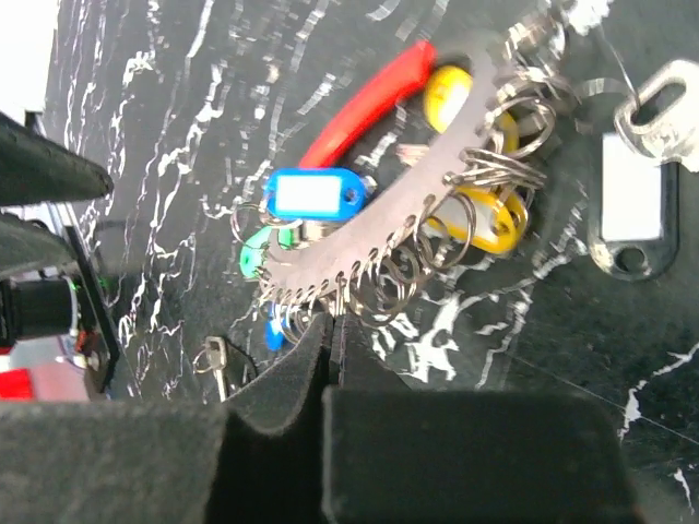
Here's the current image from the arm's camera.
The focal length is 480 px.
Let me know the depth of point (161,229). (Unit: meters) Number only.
0.368
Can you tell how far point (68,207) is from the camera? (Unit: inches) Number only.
21.8
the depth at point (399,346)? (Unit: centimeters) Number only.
19.8
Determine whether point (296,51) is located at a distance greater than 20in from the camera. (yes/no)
No
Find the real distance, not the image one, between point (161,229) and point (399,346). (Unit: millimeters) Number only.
245
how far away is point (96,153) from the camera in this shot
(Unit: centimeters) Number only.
47.3
